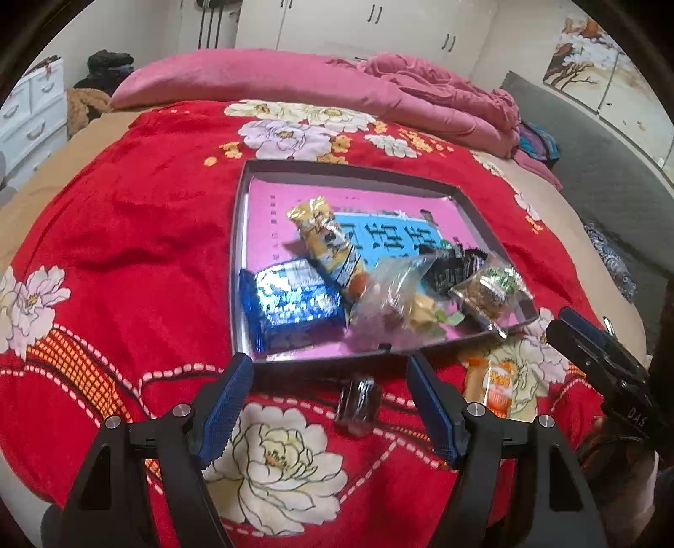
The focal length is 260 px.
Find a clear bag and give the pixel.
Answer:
(392, 295)

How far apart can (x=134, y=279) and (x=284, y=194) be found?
180 mm

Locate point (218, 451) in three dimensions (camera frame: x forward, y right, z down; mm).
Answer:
(68, -37, 54)

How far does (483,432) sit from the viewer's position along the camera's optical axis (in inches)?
2.40

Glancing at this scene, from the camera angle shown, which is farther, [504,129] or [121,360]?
[504,129]

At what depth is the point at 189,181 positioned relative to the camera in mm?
252

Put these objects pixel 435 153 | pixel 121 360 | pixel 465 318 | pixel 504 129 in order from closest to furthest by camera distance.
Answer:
pixel 121 360 < pixel 465 318 < pixel 435 153 < pixel 504 129

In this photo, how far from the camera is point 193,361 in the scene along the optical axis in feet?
0.484

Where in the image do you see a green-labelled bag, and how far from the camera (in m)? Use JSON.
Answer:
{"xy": [489, 291], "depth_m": 0.194}

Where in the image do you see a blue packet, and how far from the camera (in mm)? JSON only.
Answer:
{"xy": [291, 304], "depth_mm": 173}

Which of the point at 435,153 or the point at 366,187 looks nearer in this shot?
the point at 366,187

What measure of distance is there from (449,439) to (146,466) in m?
0.165

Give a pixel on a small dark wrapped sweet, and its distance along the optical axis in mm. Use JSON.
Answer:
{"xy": [357, 405], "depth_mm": 151}

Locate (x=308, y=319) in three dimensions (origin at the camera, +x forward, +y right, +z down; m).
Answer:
(0.170, -0.016, 0.020)

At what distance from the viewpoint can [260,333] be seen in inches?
6.32

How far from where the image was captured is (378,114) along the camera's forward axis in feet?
1.820

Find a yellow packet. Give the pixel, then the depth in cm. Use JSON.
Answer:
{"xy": [333, 249], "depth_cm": 20.7}

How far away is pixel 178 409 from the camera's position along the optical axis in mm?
70

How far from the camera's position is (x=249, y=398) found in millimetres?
150

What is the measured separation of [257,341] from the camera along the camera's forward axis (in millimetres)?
160

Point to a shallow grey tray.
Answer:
[237, 261]

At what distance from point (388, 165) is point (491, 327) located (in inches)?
11.50

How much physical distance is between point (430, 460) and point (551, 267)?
1.289 feet
